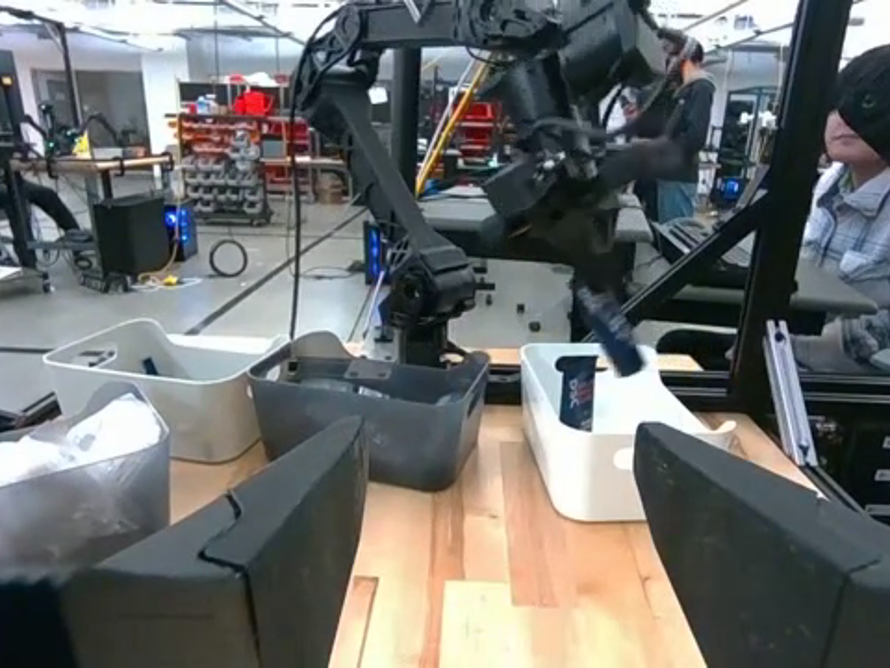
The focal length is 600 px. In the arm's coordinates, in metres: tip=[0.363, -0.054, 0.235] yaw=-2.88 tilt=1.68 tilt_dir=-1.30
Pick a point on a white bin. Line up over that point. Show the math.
White bin: at (584, 457)
Going straight down, the gripper lands: below the image
Error right in the image ≈ 0.100 m
Error up in the image ≈ 0.303 m
Image right, in the arm's axes = (cos(yaw), sin(yaw)) = (cos(-2.88), sin(-2.88)) = (-0.966, -0.259)
Image up, in the arm's axes = (-sin(yaw), cos(yaw)) = (0.259, -0.966)
Move = error right × image right + error up × image up = 0.100 × (-0.966, -0.259) + 0.303 × (0.259, -0.966) = (-0.018, -0.319) m
Goal = tip + move = (0.363, -0.054) + (-0.018, -0.319) = (0.345, -0.373) m
Length of the move = √((-0.018)² + (-0.319)²) = 0.320 m
Lined up already (within 0.02 m)? 0.320 ≥ 0.02, so no
